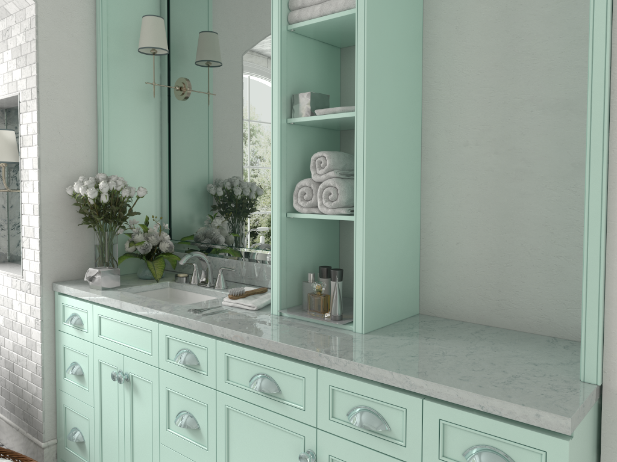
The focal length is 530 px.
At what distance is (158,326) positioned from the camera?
246 cm

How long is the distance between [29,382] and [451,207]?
8.78 ft

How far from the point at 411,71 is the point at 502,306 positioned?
3.43 feet

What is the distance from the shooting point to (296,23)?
2311 millimetres

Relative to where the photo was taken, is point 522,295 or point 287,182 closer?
point 522,295

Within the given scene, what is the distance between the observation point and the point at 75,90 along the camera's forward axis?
3.20 metres

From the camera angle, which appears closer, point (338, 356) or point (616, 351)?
point (616, 351)

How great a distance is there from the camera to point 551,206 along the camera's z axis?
202cm

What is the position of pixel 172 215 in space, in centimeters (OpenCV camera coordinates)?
(-91, 4, 356)

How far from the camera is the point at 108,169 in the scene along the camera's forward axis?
10.8 ft

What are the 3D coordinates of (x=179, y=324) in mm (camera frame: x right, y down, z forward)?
(-564, 509, 2339)

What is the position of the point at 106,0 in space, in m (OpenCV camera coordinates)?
(-1.24, -1.27, 3.26)

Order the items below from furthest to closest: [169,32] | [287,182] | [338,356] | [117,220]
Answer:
[169,32], [117,220], [287,182], [338,356]

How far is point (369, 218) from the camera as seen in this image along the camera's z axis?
206 cm

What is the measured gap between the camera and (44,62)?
3055 mm

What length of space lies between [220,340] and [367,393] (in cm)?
73

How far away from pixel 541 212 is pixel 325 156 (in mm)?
877

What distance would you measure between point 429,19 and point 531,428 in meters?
1.68

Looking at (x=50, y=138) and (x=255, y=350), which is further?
(x=50, y=138)

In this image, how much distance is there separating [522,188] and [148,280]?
2.20 metres

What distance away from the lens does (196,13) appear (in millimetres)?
3335

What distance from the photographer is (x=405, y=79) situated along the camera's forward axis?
7.36 ft

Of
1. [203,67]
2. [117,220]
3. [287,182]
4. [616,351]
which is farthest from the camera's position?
[203,67]
